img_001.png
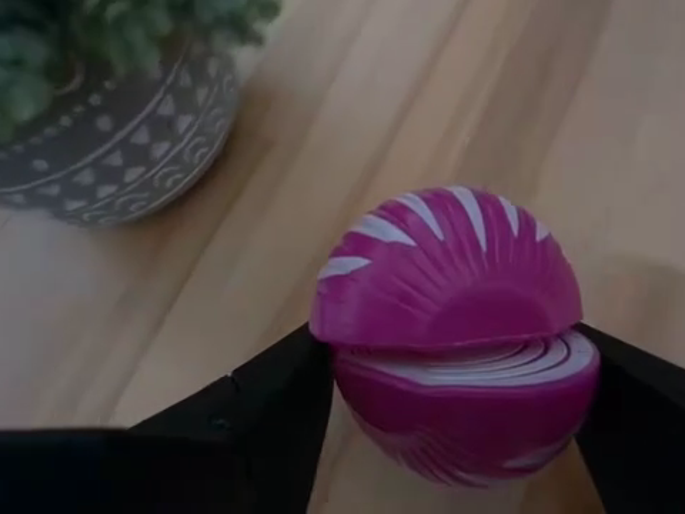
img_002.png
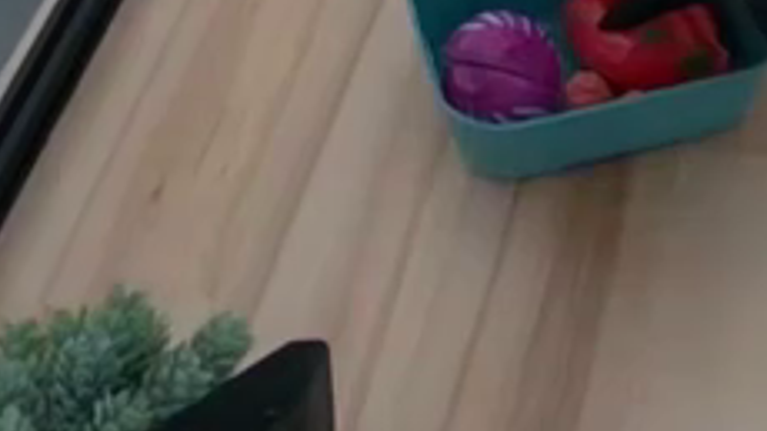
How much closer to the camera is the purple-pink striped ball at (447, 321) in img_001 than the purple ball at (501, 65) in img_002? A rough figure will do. 39 centimeters
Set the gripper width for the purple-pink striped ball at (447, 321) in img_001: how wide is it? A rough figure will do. Roughly 5 centimeters
